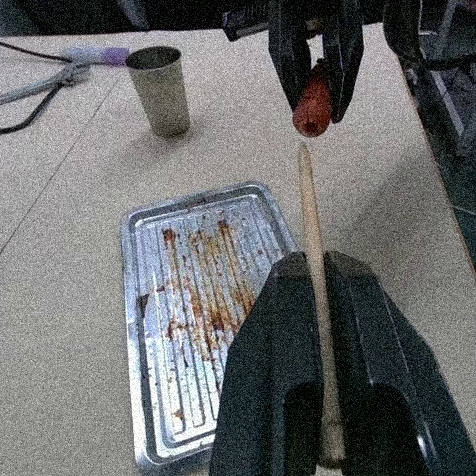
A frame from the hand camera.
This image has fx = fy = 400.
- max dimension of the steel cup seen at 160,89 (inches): 3.7
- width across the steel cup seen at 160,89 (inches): 1.9
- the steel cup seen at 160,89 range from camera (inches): 16.0
